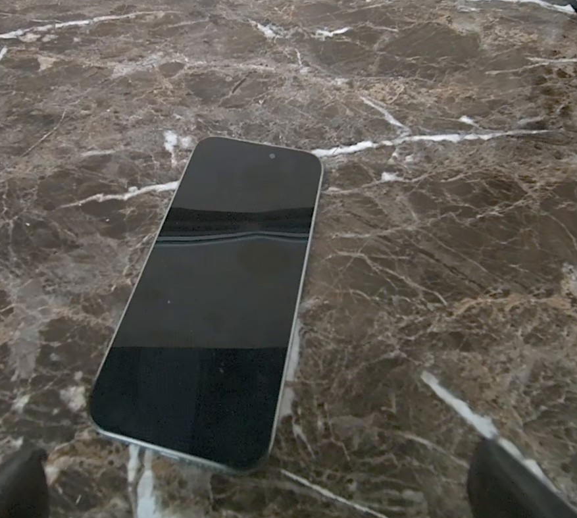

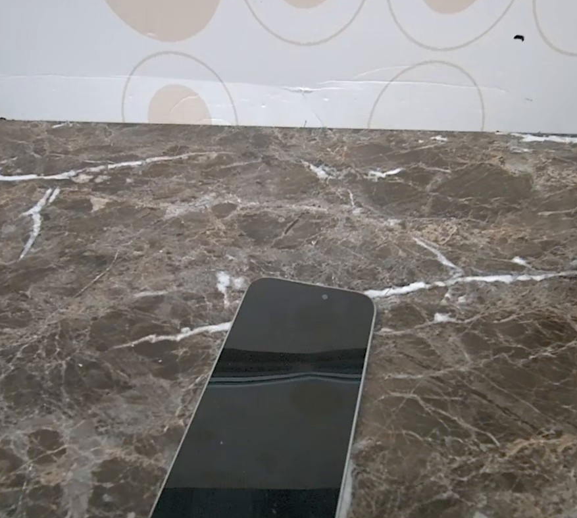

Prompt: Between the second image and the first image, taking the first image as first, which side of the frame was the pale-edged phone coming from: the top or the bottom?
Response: the top

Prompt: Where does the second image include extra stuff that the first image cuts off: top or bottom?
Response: top

